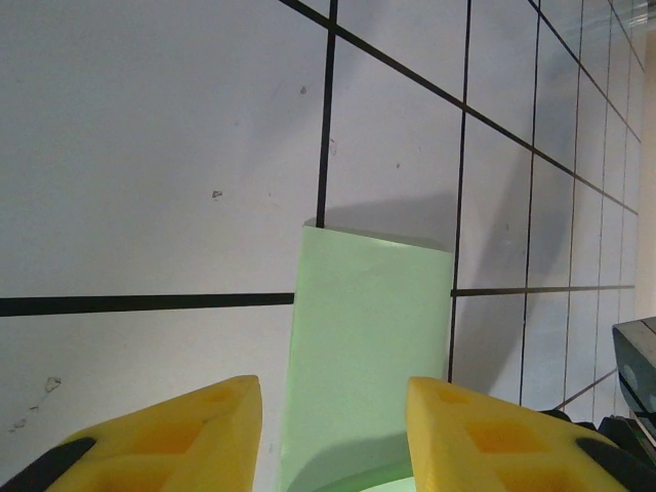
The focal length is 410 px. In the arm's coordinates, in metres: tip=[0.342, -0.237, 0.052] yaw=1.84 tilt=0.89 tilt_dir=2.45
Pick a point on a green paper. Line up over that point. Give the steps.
Green paper: at (372, 304)
Going straight down, the gripper lands at: (232, 359)
Gap right in the picture ≈ 0.065 m
Gap up in the picture ≈ 0.010 m
Picture right, in the arm's axes = (cos(yaw), sin(yaw)) = (cos(1.84), sin(1.84)) = (-0.266, 0.964)
Picture up, in the arm's axes = (-sin(yaw), cos(yaw)) = (-0.964, -0.266)
Move = gap right × picture right + gap up × picture up = 0.065 × (-0.266, 0.964) + 0.010 × (-0.964, -0.266) = (-0.027, 0.060) m
New position = tip + move = (0.342, -0.237) + (-0.027, 0.060) = (0.315, -0.177) m
Length of the move = √((-0.027)² + 0.060²) = 0.066 m
Lined up already (within 0.02 m)? 0.066 ≥ 0.02, so no
